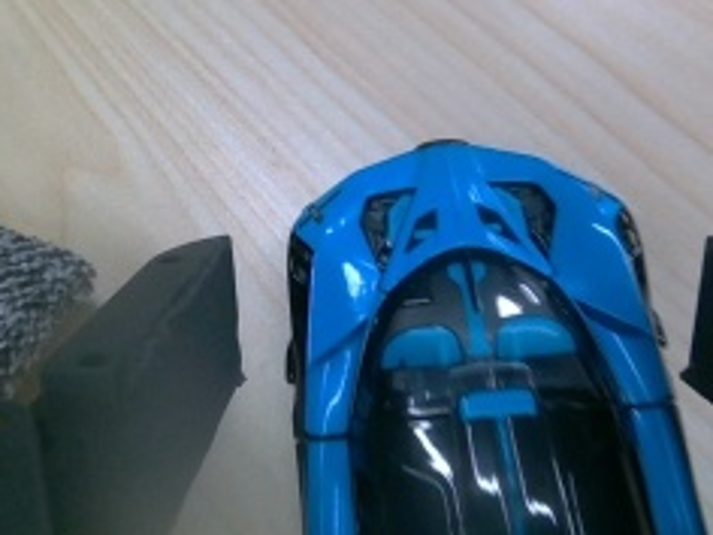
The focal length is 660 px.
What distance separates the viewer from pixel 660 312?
13.5 centimetres

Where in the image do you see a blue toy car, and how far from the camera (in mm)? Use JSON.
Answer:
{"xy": [481, 373], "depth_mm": 104}

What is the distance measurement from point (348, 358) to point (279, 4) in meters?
0.114

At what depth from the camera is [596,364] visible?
0.359 feet

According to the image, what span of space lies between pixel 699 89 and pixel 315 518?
0.449 ft

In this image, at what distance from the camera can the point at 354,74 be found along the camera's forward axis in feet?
0.555

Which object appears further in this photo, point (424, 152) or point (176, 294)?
point (424, 152)

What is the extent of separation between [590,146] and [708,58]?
0.044m

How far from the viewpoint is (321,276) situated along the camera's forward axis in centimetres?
11.9

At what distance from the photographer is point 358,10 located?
179 mm

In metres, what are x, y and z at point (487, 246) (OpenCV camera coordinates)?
(0.025, -0.004, 0.120)

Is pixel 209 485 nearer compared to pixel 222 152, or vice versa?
pixel 209 485

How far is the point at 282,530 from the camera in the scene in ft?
0.412

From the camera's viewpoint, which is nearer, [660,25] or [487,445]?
[487,445]

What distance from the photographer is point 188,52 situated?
0.581ft

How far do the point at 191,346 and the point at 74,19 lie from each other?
0.140m

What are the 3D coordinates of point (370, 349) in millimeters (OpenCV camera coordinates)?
(3, 14, 115)

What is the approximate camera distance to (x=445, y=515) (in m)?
0.093
